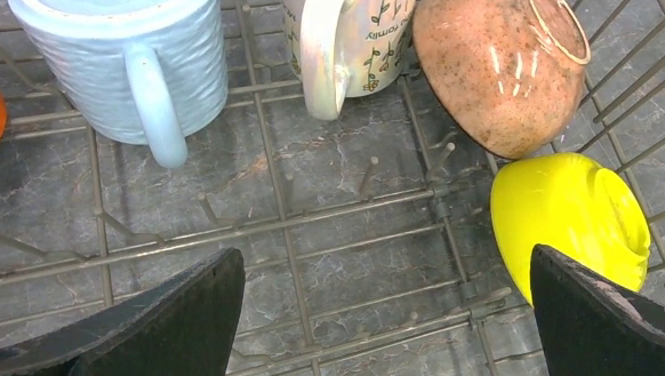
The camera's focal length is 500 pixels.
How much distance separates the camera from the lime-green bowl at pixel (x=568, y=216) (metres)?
~0.253 m
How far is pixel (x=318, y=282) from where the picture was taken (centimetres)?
~35.1 cm
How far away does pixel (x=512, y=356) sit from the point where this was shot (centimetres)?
~34.2 cm
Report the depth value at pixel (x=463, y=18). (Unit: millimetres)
~278 mm
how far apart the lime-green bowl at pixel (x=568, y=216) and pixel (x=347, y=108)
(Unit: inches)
~8.0 in
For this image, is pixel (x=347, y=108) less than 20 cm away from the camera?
no
